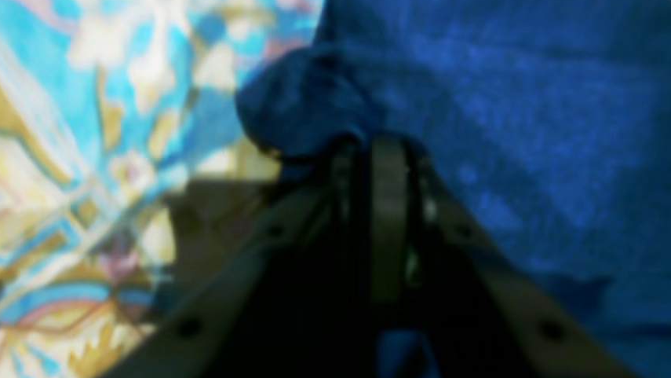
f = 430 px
The range from the camera to the point at x=599, y=186 is 12.0 cm.
In this image, the depth of the point at x=218, y=295 is roughly 7.3 cm.
The distance between the lens and the point at x=284, y=141 is 11.9 cm.
From the viewpoint of this photo, the point at x=40, y=250 is 13.1 cm away.
Measured from the camera, the point at x=399, y=206 is 9.7 cm away.
